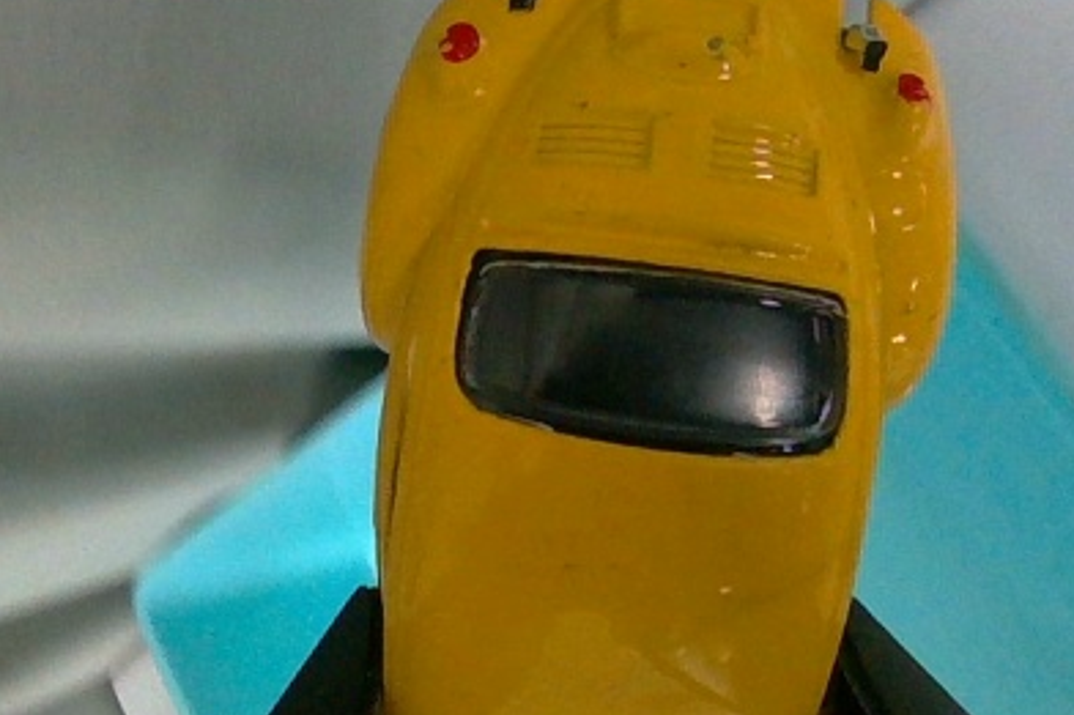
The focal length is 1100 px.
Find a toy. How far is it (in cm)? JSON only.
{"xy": [656, 406], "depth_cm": 7.4}
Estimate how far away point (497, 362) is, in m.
0.075
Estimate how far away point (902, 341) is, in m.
0.082
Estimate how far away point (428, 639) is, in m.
0.080
